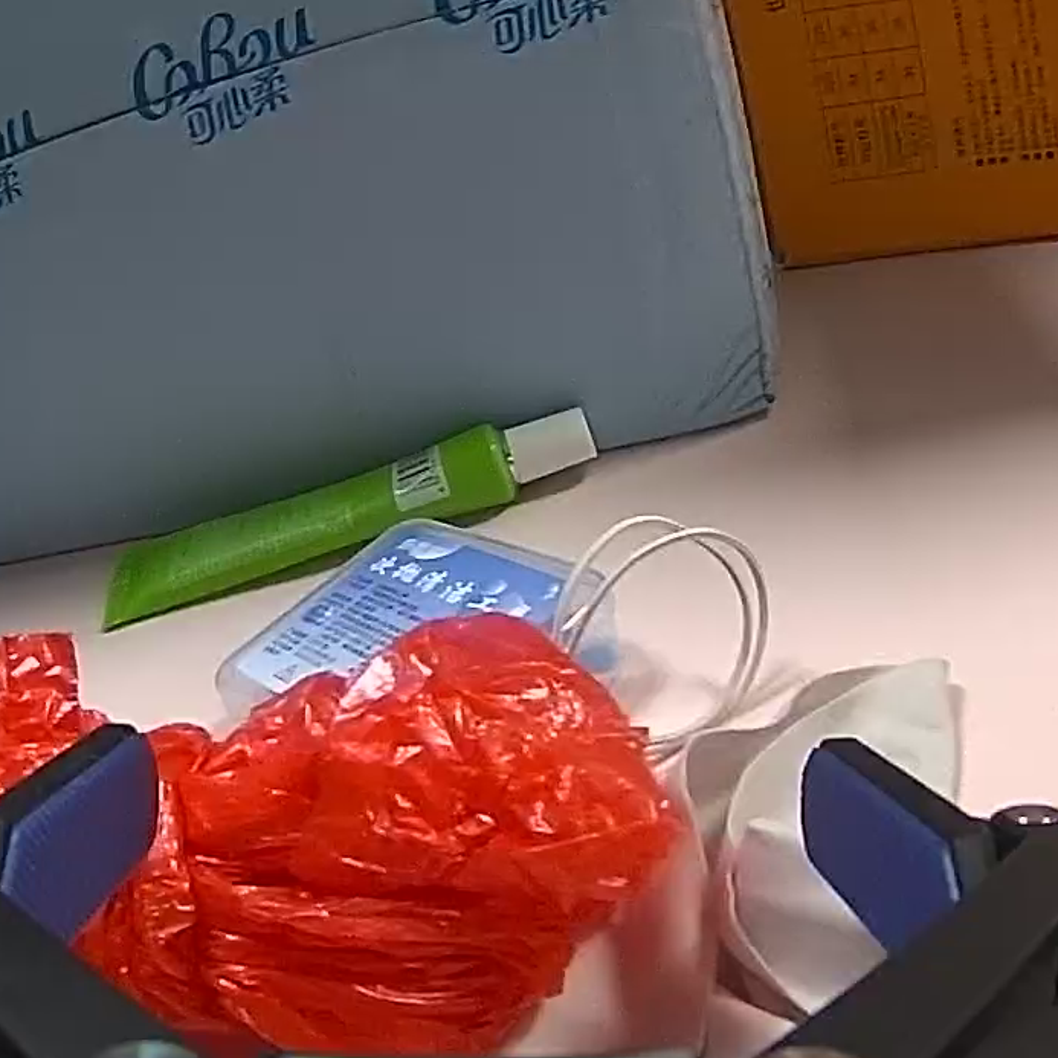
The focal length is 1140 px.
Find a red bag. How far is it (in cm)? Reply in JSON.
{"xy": [376, 832], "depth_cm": 15.6}
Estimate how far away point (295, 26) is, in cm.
28.1
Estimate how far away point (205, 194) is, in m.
0.31
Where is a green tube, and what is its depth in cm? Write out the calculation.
Location: (315, 527)
Opposite edges: (107, 592), (589, 432)
Apparent size = √((589 − 107)² + (592 − 432)²) = 508 px
Physical size ≈ 15.8 cm
Distance from the camera = focal length × physical size / apparent size = 1140 × 15.8 / 508 = 35.5 cm
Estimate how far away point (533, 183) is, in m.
0.30
